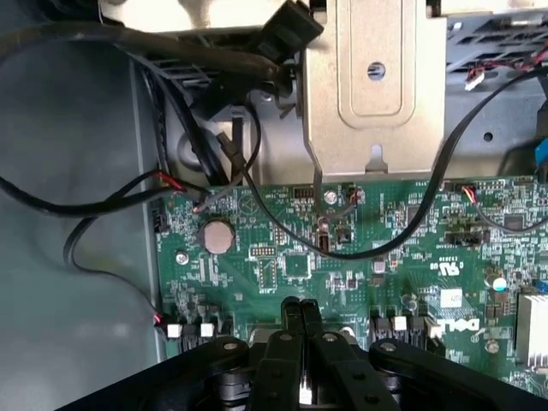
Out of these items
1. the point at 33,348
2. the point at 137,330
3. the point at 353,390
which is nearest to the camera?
the point at 353,390

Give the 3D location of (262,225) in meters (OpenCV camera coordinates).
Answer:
(-0.007, 0.010, 0.210)

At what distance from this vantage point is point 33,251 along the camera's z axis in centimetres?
11.6

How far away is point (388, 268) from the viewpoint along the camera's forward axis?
0.21m

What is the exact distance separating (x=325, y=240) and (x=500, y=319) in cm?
12.6

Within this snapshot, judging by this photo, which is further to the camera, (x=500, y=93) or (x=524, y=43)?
(x=500, y=93)

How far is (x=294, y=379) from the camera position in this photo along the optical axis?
8.1 cm

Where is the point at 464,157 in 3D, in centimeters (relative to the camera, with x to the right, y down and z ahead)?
(12.1, -3.3, 21.2)

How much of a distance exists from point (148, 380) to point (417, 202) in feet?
0.57

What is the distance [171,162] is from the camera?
0.731ft

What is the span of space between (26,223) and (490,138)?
0.812 feet

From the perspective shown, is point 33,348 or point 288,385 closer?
point 288,385

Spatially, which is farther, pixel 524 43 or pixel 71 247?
pixel 524 43

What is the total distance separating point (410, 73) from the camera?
0.380 feet

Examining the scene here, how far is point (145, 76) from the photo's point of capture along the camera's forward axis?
0.20 metres

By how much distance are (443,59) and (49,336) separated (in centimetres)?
17.2

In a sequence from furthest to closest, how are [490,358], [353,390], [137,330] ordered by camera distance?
[490,358] > [137,330] > [353,390]

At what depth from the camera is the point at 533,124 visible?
208 millimetres

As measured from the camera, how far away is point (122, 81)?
0.18 meters

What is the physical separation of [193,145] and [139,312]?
104 millimetres

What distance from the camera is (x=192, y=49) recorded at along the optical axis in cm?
10.9

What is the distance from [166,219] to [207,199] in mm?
46

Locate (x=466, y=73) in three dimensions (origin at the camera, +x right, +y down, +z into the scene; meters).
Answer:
(0.114, -0.081, 0.198)
